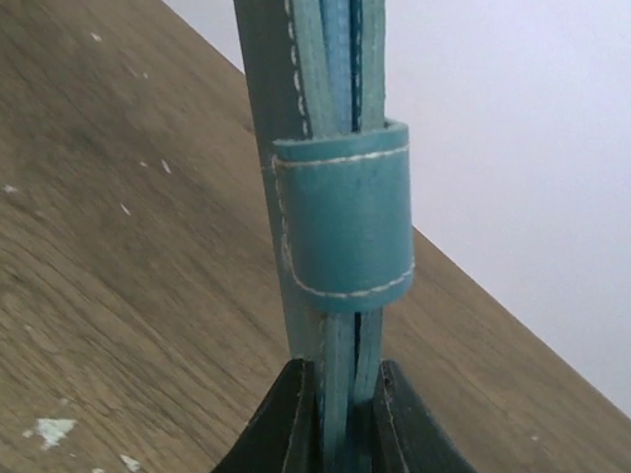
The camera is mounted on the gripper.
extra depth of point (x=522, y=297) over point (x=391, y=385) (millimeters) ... 515
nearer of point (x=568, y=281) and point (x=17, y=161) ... point (x=17, y=161)
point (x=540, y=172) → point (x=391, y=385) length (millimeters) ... 511
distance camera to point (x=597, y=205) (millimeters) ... 514
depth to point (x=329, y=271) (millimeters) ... 72
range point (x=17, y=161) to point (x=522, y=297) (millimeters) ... 540
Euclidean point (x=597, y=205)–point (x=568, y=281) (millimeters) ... 99
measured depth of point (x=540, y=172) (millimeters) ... 524
